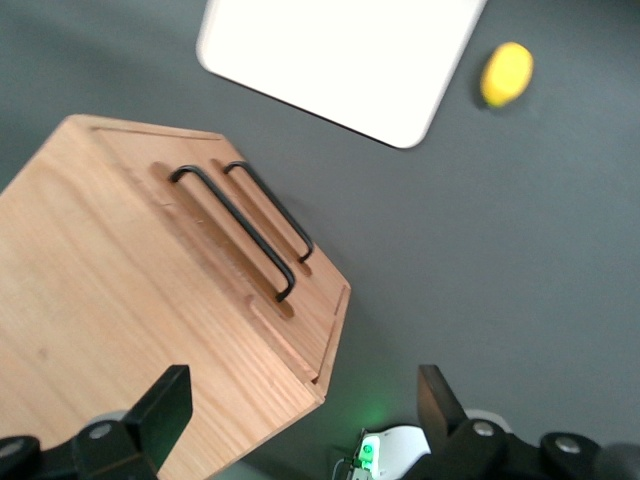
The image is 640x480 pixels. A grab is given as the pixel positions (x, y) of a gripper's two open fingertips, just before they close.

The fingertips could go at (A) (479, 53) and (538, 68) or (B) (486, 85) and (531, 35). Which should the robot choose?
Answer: A

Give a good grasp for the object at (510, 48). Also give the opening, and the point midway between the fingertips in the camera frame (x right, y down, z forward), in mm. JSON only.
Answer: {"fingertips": [[477, 71], [526, 84]], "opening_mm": 72, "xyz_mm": [254, -233, 549]}

